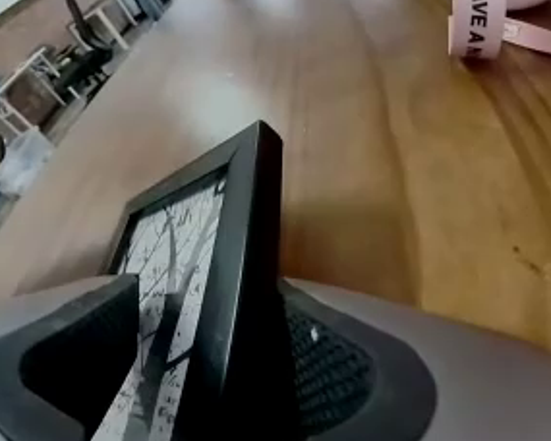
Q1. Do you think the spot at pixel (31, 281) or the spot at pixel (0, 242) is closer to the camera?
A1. The spot at pixel (31, 281) is closer.

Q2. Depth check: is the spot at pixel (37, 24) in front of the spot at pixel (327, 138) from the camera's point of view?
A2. No

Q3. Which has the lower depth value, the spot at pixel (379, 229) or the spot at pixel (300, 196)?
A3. Should be the spot at pixel (379, 229).

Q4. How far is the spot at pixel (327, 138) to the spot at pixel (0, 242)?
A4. roughly 32.9 cm

